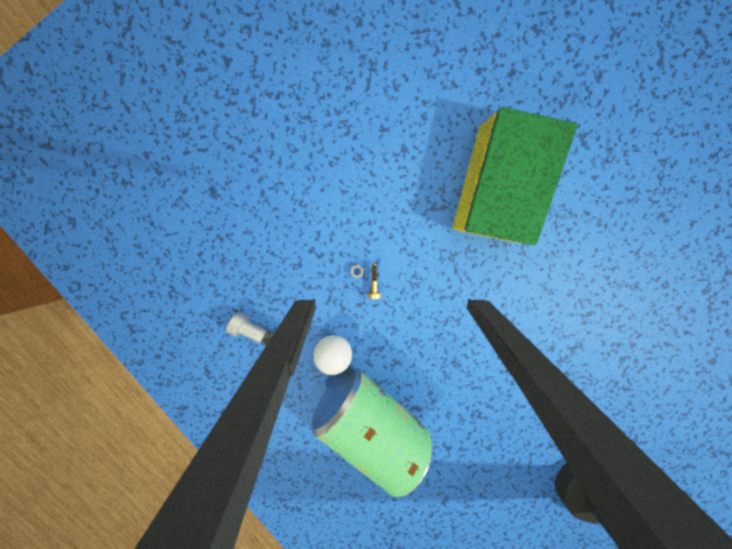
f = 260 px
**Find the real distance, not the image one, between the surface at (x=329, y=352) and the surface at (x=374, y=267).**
0.097 m

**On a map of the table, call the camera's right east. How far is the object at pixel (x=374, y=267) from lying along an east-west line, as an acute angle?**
90°

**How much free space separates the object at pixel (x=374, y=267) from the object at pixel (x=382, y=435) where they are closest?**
0.077 m

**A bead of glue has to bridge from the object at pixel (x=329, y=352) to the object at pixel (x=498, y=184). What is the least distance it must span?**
0.160 m

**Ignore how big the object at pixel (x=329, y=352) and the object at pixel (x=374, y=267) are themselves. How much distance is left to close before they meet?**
0.051 m

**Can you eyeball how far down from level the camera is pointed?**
78°

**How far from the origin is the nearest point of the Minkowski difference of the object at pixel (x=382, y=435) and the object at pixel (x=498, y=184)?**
0.172 m

